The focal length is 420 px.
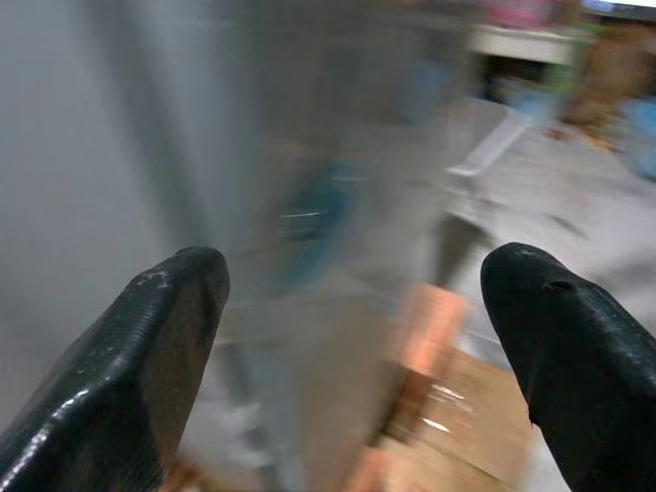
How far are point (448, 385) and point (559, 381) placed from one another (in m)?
0.94

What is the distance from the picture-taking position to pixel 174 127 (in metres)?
0.14

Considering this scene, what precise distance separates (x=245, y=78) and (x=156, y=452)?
0.377 ft

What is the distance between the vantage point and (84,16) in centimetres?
13.3

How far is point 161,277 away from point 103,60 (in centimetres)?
10.6

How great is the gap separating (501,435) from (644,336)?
3.082 ft

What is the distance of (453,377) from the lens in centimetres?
95.2

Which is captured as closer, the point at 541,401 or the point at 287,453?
the point at 541,401

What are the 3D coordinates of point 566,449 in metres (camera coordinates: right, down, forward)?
(0.041, 0.035, 0.071)

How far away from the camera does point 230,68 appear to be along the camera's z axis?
0.13 m

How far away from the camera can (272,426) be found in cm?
31.9

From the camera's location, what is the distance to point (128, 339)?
0.06 metres

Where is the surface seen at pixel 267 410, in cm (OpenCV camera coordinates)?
(-4.4, 11.8, 29.5)

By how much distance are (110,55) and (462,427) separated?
0.93 meters

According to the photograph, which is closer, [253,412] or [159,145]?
[159,145]

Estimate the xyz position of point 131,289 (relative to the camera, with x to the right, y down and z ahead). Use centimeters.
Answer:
(-3.4, 0.8, 7.2)

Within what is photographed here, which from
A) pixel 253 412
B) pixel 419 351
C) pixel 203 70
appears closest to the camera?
pixel 203 70

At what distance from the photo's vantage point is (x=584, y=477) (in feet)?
0.22

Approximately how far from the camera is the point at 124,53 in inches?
5.29

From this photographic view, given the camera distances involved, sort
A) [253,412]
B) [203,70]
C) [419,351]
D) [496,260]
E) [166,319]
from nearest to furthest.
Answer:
[166,319] < [496,260] < [203,70] < [253,412] < [419,351]

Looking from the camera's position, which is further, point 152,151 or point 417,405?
point 417,405

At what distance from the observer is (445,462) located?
82.3 centimetres
